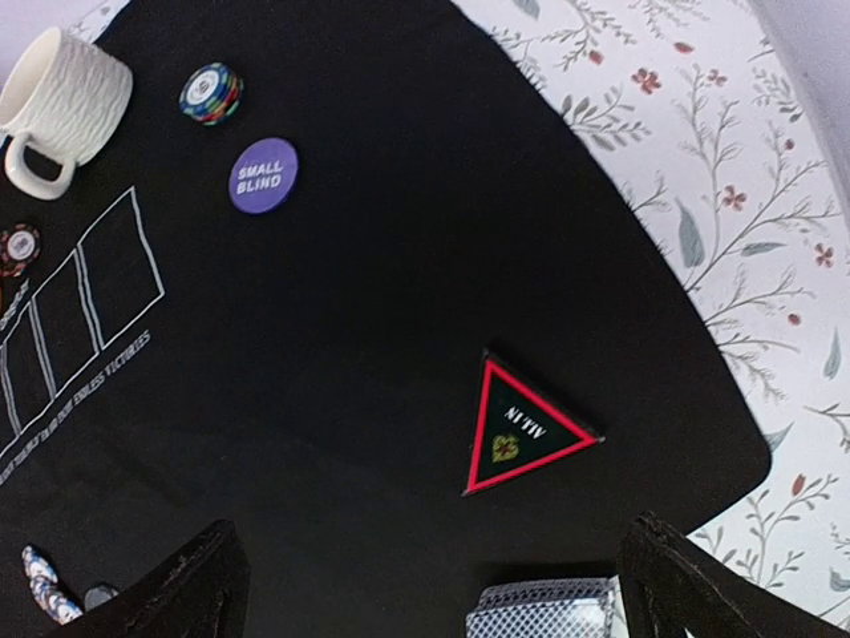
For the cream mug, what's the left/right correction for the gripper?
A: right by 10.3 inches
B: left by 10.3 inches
B
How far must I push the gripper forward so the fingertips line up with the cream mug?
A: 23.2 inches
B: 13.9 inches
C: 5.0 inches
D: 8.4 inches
D
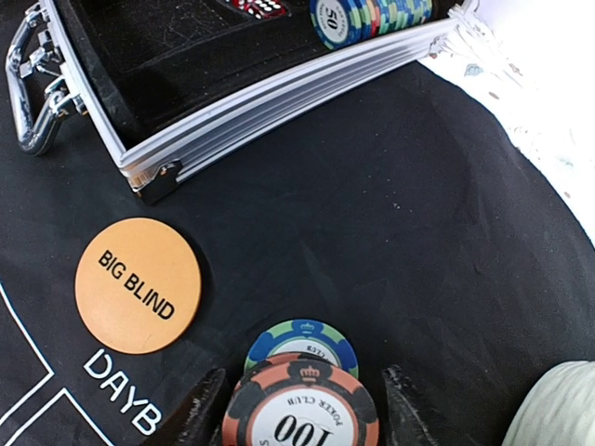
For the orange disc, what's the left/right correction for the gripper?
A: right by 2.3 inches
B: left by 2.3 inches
B
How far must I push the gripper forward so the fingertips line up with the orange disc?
0.7 inches.
